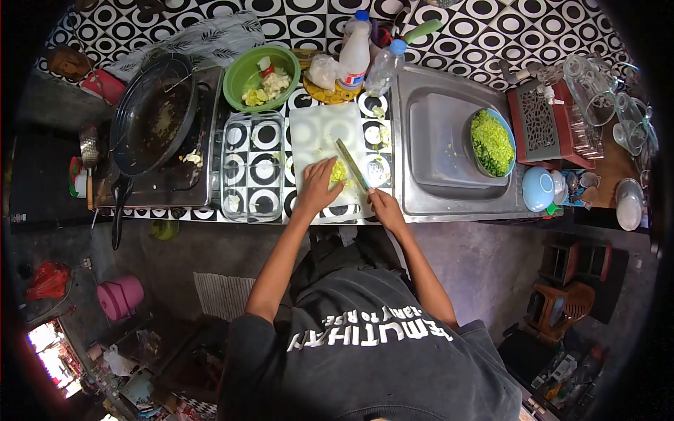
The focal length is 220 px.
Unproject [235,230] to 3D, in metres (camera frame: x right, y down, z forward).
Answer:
(-0.685, 0.181, 1.355)

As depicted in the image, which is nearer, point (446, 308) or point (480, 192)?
point (446, 308)

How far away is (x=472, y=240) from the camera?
1485 mm

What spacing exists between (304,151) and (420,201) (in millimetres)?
357

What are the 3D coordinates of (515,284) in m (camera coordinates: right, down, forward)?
(1.978, 0.881, 1.626)

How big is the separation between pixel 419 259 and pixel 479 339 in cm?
22.4

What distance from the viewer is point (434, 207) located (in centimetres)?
59.7

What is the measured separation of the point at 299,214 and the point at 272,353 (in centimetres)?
30.6

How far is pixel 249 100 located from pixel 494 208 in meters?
0.831

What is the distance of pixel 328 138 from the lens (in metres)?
0.571

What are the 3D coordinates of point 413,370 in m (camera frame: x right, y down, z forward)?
(0.081, 0.174, 0.164)

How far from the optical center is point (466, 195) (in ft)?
1.998

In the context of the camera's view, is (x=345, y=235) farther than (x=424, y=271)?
Yes

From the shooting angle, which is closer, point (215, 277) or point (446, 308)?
point (446, 308)

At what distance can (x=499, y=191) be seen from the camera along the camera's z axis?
626 millimetres

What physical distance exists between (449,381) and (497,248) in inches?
76.62

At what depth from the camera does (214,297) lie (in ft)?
4.392

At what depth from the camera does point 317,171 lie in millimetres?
523

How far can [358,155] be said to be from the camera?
0.580m

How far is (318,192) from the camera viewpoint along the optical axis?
1.662 ft

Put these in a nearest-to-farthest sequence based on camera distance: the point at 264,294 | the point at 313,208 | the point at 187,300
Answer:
the point at 264,294
the point at 313,208
the point at 187,300

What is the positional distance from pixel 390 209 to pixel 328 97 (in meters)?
0.360

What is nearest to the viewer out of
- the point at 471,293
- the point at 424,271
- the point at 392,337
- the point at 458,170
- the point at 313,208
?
the point at 392,337
